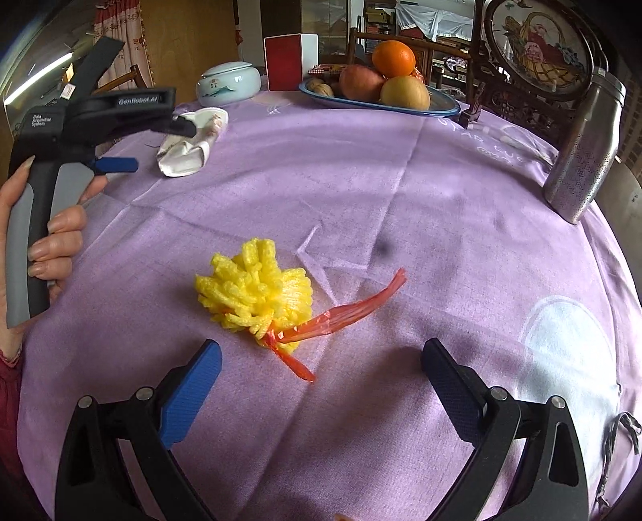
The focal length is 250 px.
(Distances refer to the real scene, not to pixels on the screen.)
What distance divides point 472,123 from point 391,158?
285 millimetres

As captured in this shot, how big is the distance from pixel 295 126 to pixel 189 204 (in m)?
0.165

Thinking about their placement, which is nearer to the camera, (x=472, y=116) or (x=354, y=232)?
(x=354, y=232)

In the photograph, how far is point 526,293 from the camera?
128 mm

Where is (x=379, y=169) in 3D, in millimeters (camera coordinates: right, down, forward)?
(49, -91, 201)

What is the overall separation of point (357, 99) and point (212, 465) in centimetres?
45.2

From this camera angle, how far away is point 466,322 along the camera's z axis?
0.388 ft

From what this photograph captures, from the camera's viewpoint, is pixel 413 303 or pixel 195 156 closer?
pixel 413 303

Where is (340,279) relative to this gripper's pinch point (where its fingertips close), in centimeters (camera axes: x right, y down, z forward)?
(0.8, -3.3, 0.7)

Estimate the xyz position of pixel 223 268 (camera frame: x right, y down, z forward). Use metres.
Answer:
(-0.039, -0.001, 0.090)

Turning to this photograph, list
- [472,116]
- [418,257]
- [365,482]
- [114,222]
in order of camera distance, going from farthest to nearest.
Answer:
[472,116], [114,222], [418,257], [365,482]

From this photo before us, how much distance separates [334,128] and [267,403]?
279 millimetres

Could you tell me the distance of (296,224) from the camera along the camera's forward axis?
162mm

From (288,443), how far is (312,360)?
41 mm

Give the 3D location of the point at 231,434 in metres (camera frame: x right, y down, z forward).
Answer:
(-0.041, 0.073, 0.088)

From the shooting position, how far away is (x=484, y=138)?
289 mm

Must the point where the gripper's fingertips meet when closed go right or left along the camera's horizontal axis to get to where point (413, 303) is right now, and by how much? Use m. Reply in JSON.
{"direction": "right", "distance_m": 0.047}

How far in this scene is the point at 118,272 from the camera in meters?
0.137

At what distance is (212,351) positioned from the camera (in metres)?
0.097

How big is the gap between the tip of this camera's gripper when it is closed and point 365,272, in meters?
0.044

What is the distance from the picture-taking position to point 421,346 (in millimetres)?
112

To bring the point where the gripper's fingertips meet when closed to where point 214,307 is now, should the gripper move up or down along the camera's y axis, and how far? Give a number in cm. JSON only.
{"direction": "up", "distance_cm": 2.2}

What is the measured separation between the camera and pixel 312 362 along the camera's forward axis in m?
0.110

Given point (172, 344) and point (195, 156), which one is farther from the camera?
point (195, 156)

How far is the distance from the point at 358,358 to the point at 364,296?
0.114 ft

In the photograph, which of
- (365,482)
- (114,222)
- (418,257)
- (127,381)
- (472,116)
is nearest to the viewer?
(365,482)

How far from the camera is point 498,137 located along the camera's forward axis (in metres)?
0.308
